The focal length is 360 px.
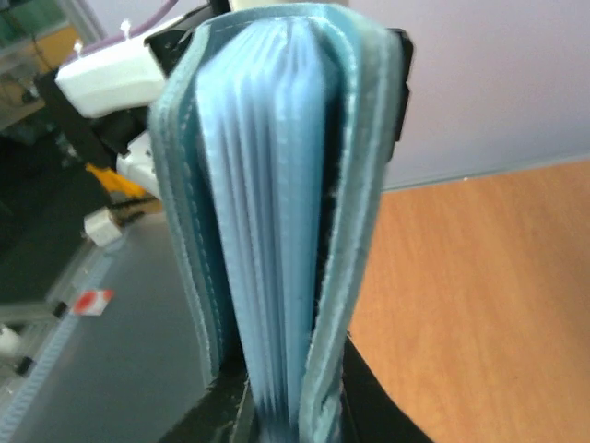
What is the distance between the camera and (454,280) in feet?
1.695

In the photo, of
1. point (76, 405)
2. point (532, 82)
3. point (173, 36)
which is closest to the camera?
point (173, 36)

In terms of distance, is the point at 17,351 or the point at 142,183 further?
the point at 17,351

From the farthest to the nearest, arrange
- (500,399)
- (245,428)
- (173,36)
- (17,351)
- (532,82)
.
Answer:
(17,351) > (532,82) > (500,399) > (173,36) > (245,428)

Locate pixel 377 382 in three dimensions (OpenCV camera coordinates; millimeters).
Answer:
(15, 30, 65)

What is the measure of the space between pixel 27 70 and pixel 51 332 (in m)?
0.524

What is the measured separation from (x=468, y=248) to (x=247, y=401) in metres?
0.558

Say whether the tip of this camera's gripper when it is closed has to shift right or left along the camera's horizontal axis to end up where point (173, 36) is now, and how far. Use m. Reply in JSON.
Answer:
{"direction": "left", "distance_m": 0.080}

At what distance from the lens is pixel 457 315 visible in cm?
47.9

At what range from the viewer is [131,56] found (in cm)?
29.4

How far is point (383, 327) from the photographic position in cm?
49.8

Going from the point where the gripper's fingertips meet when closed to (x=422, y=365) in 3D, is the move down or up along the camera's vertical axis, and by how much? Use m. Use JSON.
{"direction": "down", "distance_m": 0.148}

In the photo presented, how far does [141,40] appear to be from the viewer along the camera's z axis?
0.931 feet

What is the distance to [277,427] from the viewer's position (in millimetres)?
72

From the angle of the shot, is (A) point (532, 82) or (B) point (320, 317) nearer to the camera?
(B) point (320, 317)

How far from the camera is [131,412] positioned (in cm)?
51.6

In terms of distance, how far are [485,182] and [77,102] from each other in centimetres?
62.6

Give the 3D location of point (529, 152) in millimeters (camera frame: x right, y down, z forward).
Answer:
(454, -126, 687)

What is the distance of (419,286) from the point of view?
1.727ft

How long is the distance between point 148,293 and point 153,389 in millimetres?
198

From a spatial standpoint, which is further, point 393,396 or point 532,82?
point 532,82

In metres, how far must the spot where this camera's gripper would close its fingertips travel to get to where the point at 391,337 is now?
0.430

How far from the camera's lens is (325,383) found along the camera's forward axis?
0.066 meters

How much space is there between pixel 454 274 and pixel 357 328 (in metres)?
0.162

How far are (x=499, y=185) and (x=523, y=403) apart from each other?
0.365m

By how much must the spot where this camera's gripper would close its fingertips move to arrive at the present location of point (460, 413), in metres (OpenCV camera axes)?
(0.186, 0.181, 0.302)

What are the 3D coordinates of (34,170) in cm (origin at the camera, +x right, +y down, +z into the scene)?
(-243.5, -45.8, 338.7)
